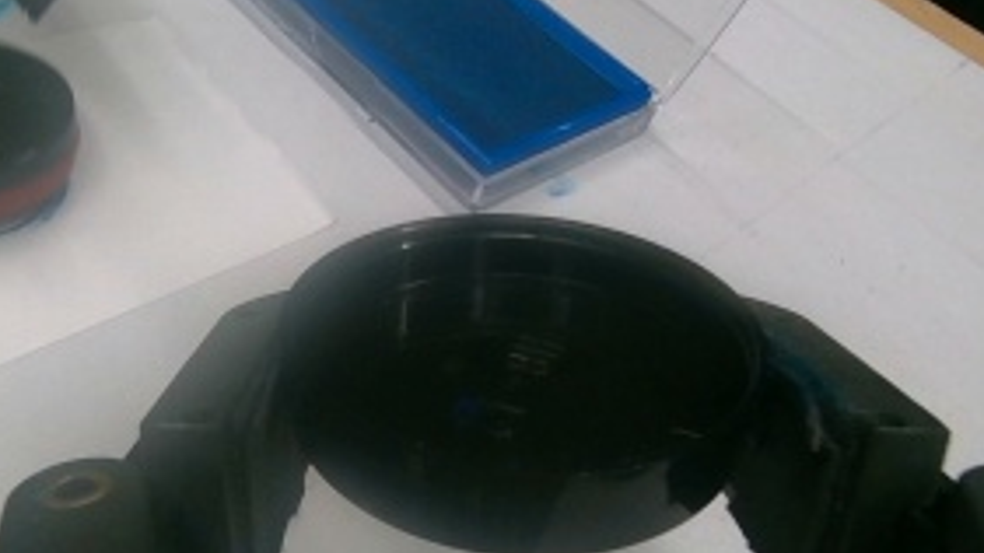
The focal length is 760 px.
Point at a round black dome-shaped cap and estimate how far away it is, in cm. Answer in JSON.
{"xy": [520, 358], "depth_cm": 9.0}
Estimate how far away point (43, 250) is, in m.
0.188
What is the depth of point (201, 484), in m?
0.066
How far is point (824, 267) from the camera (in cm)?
25.2
